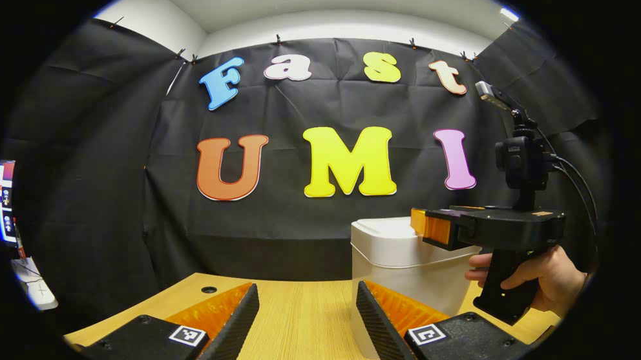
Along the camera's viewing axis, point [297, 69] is 30.8 inches out.
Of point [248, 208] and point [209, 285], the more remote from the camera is point [248, 208].
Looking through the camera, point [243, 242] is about 25.8 inches away.
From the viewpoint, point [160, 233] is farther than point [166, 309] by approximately 12.9 inches.
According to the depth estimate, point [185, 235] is 25.4 inches from the camera.
